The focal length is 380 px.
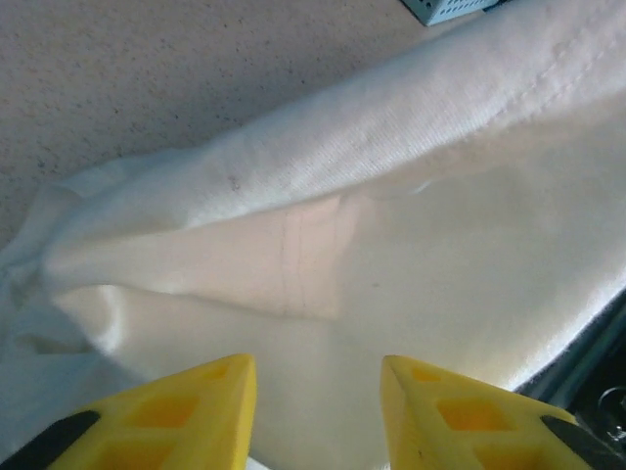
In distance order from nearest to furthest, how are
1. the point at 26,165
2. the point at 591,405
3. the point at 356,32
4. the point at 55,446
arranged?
the point at 55,446 → the point at 26,165 → the point at 591,405 → the point at 356,32

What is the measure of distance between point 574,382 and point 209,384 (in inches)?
15.52

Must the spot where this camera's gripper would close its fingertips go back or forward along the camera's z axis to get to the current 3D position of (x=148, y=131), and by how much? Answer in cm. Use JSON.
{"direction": "forward", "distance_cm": 23.2}

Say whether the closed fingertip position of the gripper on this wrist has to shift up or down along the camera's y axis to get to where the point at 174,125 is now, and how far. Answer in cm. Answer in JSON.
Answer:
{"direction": "up", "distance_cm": 13.0}

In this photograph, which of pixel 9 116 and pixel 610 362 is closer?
pixel 9 116

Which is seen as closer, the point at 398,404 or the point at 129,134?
the point at 398,404

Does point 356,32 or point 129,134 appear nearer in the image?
point 129,134

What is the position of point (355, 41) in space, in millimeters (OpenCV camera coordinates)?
(52, -235, 461)

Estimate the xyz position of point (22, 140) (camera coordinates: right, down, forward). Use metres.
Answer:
(-0.222, -0.072, 0.288)

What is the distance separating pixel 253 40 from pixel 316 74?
76 millimetres

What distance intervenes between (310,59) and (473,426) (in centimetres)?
42.3

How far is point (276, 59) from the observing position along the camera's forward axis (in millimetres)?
407

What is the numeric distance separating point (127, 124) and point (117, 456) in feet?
1.040

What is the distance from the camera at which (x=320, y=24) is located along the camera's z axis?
454 mm

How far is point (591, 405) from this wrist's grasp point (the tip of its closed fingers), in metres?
0.376

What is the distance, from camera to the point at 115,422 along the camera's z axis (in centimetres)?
6.2

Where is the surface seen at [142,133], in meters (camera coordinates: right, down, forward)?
(-0.145, -0.086, 0.322)

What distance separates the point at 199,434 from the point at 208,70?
0.376 metres

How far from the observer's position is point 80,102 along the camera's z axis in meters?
0.316

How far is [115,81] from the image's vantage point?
1.096ft

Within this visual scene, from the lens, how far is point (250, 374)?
8.7cm

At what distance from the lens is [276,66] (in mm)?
403

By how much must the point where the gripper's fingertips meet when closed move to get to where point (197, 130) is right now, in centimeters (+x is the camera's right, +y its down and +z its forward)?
(-10.5, -12.7, 24.7)

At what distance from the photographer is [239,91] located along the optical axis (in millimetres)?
373

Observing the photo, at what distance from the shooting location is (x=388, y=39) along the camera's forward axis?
19.07 inches

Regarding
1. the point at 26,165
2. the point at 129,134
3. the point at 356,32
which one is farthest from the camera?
the point at 356,32
